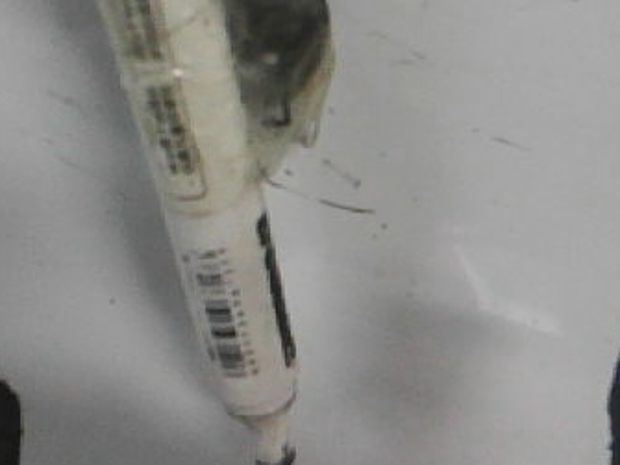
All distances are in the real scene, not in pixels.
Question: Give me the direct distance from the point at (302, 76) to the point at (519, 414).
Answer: 0.082 m

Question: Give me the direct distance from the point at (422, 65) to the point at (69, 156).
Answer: 0.062 m

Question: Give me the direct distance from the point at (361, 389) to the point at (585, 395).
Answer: 0.041 m

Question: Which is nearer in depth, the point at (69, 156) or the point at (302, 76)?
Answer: the point at (302, 76)

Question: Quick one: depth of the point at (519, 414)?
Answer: 0.173 m

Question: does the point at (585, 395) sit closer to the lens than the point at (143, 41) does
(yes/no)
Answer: no

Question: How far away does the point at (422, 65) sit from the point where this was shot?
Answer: 0.138 m

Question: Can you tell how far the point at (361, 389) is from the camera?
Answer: 0.175 m

